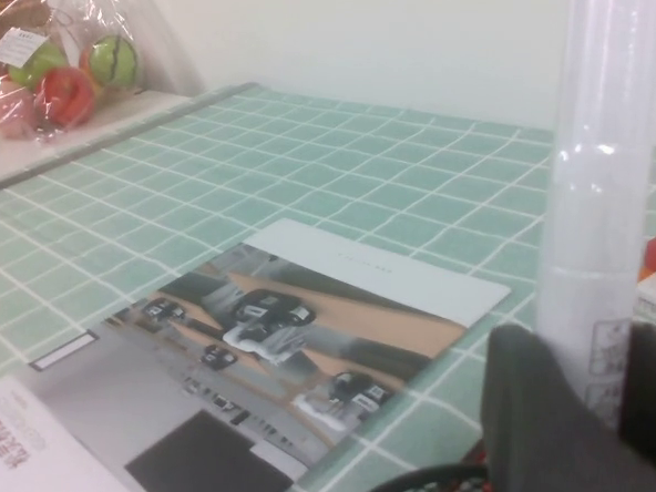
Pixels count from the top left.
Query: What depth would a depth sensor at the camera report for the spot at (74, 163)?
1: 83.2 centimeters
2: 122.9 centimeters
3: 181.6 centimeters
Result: 1
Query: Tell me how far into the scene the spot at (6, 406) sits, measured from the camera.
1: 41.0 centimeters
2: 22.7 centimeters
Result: 1
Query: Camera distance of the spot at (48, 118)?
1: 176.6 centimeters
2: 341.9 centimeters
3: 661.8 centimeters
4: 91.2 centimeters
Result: 4
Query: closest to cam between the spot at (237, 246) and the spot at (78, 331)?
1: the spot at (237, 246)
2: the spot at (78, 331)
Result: 2
